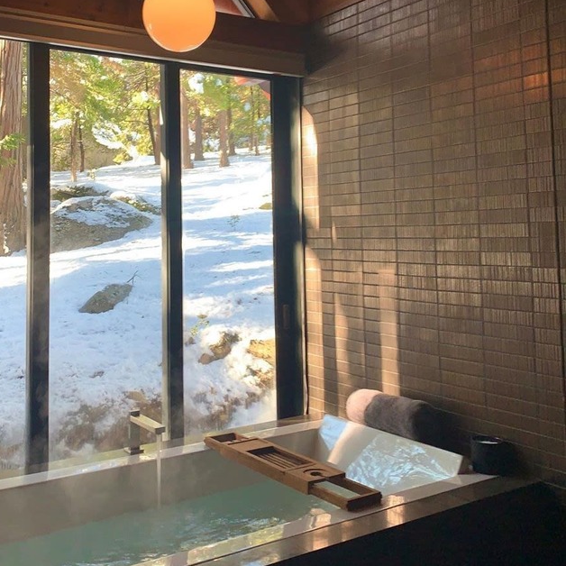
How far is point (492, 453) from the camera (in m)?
2.756
